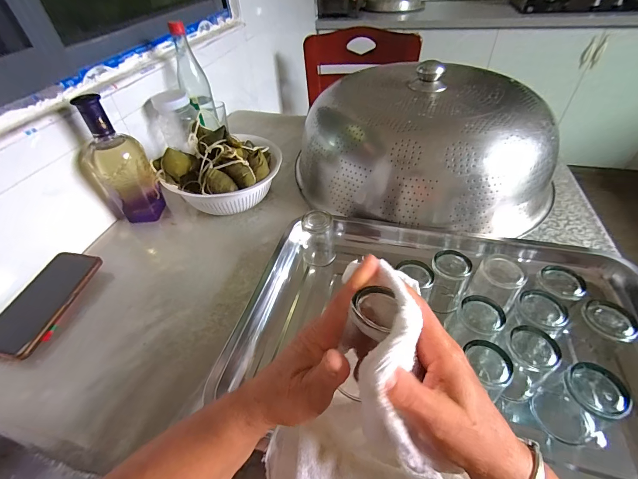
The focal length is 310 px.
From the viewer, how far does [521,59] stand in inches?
59.30

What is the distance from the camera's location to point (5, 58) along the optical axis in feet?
1.350

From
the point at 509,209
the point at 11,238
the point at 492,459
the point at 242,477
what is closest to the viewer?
the point at 492,459

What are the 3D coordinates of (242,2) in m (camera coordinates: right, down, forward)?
(-0.287, -0.886, 1.158)

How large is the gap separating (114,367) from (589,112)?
7.407ft

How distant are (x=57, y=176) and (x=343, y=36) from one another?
1002mm

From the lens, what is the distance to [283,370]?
24.2 cm

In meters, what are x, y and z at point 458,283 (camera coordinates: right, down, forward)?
(0.176, 0.056, 0.390)

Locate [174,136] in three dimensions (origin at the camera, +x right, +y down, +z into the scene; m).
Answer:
(-0.322, -0.230, 0.690)

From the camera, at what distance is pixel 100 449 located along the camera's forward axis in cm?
32.5

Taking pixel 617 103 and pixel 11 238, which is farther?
pixel 617 103

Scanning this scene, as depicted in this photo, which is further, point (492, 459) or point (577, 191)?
point (577, 191)

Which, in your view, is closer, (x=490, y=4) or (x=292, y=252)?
(x=292, y=252)

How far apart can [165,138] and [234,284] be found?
406mm

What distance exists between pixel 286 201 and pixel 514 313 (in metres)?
0.423

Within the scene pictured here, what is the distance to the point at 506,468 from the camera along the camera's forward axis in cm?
19.3

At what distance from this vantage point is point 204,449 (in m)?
0.242

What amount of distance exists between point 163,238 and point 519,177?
606 mm

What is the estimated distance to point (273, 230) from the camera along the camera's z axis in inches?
22.16

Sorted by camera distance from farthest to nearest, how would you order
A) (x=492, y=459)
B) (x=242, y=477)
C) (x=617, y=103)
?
1. (x=617, y=103)
2. (x=242, y=477)
3. (x=492, y=459)

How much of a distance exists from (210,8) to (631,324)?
107.3 centimetres

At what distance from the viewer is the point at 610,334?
12.40 inches

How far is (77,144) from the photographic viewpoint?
50.4 centimetres
